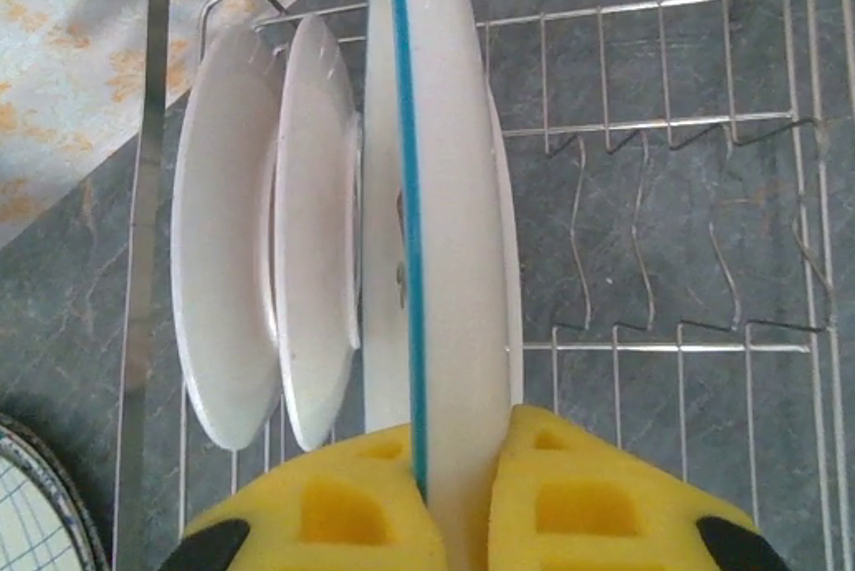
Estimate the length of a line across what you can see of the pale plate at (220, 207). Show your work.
Actual span ≈ 15.5 cm
Edge pixels: (223, 447), (227, 30)
Apparent span = √((227 - 223)² + (447 - 30)²) = 417 px
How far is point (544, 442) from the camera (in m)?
0.081
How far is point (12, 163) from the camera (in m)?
0.393
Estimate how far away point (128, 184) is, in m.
0.432
